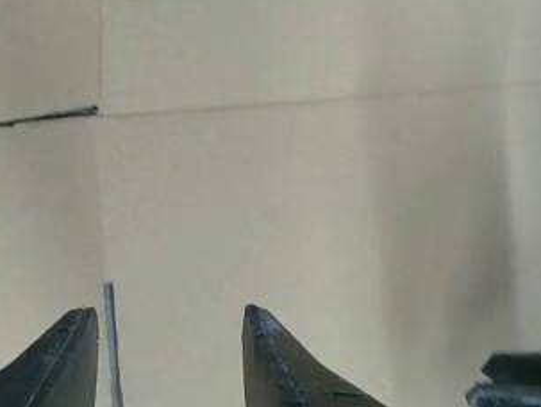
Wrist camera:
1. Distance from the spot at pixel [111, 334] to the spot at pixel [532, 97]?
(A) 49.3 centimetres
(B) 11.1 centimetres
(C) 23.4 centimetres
C
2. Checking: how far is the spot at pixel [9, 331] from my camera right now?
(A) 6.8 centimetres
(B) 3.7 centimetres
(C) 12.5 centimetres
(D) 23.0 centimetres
D
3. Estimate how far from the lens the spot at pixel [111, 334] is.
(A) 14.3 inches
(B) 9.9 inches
B
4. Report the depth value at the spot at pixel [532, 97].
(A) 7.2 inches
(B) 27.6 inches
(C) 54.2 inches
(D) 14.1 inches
D
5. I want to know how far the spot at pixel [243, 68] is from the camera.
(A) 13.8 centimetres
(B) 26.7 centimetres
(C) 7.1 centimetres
B
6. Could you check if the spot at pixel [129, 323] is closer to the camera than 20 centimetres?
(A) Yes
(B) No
B
